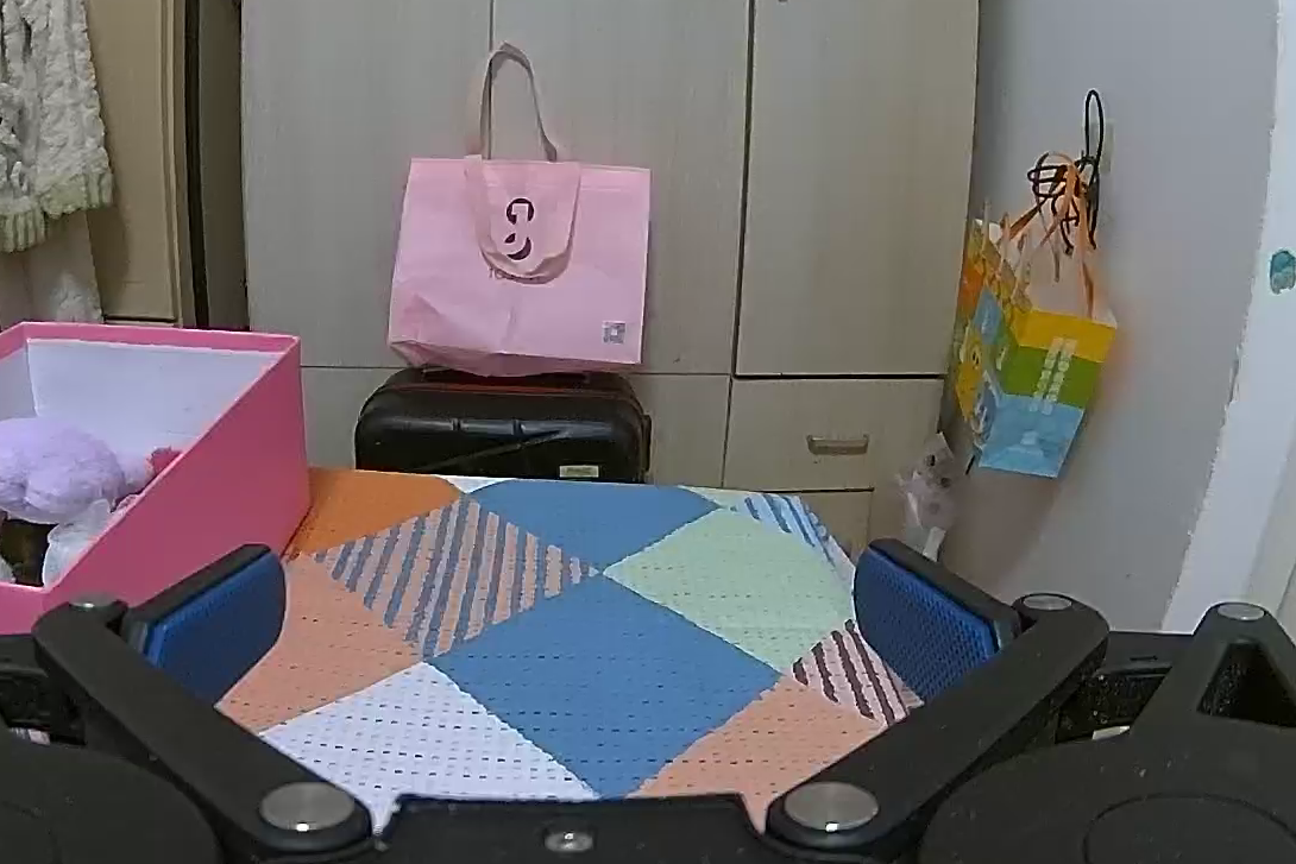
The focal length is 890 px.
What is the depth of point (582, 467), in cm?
104.7
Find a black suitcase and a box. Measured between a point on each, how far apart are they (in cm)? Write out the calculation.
Black suitcase: pixel (505, 423), depth: about 104.8 cm
Box: pixel (189, 465), depth: about 34.2 cm
Offset across the image: about 9.3 cm
Depth offset = 104.8 - 34.2 = 70.6 cm
Straight-line distance = sqrt(offset across the image^2 + depth offset^2) = sqrt(9.3^2 + 70.6^2) = 71.2 cm
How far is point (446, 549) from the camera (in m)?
0.493
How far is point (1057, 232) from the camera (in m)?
0.873
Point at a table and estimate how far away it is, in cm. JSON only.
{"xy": [608, 632], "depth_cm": 42.1}
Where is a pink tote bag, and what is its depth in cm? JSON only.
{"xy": [524, 269], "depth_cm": 108.9}
